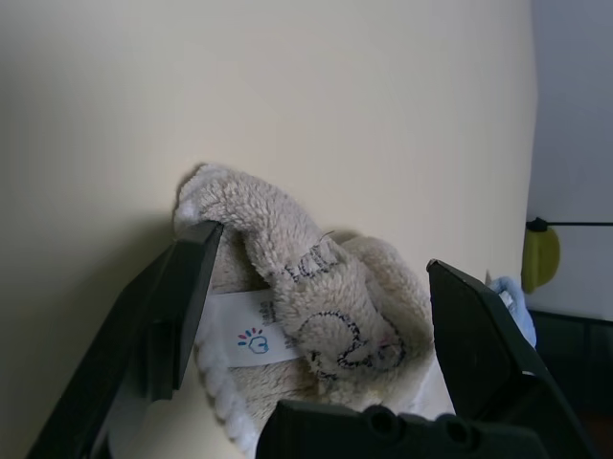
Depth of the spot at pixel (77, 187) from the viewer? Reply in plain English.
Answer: In camera coordinates, the spot at pixel (77, 187) has a depth of 9.8 centimeters.
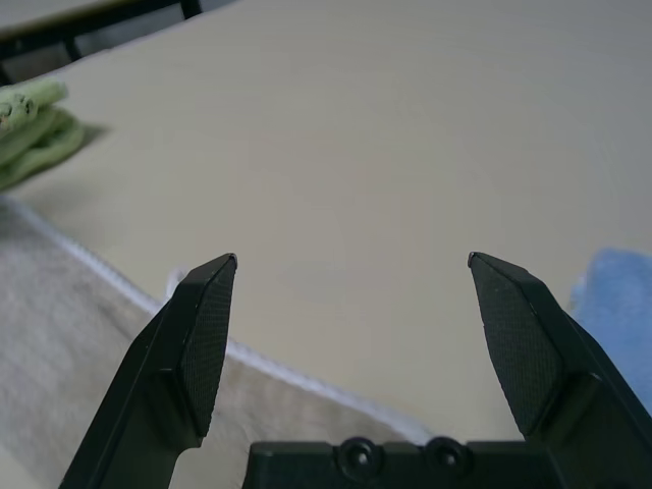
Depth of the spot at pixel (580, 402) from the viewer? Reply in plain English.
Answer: In camera coordinates, the spot at pixel (580, 402) has a depth of 7.7 centimeters.
